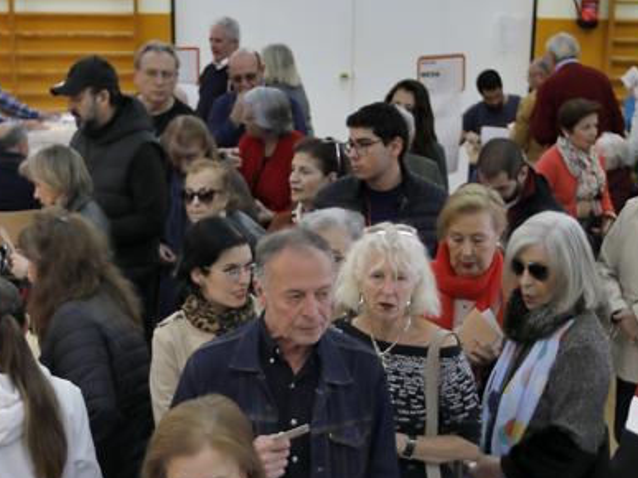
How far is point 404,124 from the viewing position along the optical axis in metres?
4.60

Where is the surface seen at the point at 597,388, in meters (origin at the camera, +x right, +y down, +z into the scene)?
(0.72, 0.38, 3.10)

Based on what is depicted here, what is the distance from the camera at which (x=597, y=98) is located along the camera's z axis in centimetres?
665

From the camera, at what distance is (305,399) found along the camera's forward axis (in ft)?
8.94

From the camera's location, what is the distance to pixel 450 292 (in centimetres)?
359

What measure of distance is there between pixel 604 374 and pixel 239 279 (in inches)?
38.5

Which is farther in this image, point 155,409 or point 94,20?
point 94,20

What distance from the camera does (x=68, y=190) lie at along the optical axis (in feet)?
14.9

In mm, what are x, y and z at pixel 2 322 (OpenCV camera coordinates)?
(-739, 196, 2818)

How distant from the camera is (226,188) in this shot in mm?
4455

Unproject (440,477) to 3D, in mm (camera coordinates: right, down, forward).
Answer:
(314, 615, 3099)

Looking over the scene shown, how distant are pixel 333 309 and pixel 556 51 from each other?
515cm

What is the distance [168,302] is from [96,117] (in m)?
0.88

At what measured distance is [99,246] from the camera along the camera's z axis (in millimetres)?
3349

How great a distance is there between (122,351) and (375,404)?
0.82 meters

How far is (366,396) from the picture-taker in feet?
9.08

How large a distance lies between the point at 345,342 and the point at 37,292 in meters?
0.99

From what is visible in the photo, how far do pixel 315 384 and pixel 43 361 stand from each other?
3.13ft

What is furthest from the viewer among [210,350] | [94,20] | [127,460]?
[94,20]

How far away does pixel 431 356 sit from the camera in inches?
119

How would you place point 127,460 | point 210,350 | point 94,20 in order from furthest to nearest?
point 94,20 > point 127,460 > point 210,350
